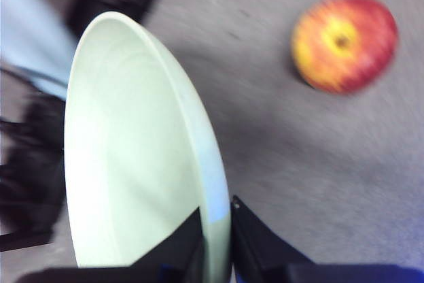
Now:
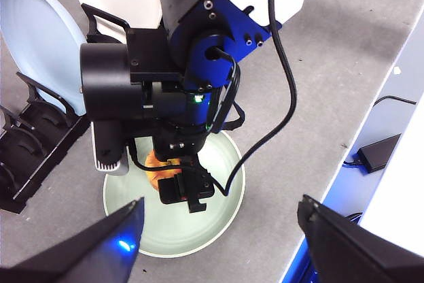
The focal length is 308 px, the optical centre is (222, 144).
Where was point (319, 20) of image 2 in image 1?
out of view
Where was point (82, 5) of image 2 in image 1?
out of view
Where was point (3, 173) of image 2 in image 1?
[22, 198]
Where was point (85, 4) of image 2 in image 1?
out of view
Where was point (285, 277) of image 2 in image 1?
out of view
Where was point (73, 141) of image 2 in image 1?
hidden
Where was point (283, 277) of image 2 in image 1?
out of view
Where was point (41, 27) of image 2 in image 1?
out of view
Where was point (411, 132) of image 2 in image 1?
out of view
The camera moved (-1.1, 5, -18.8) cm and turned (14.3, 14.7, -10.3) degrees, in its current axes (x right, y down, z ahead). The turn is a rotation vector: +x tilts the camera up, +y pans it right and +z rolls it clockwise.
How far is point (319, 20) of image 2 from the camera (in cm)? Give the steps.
Same point in image 1: out of view, so can't triangulate
Depth ≈ 53.1 cm
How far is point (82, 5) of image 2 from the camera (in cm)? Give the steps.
Same point in image 1: out of view, so can't triangulate
Depth ≈ 52.2 cm
